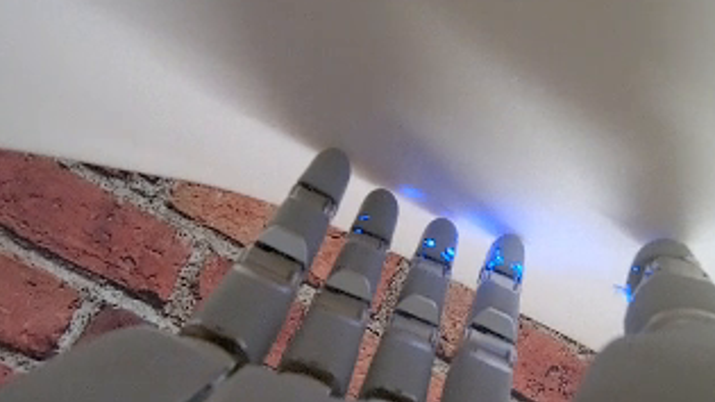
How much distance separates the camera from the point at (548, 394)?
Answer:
413 mm
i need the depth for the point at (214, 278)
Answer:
415 mm
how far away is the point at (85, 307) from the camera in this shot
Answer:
408 mm
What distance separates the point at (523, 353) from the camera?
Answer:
417 mm
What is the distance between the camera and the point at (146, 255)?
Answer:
416 mm
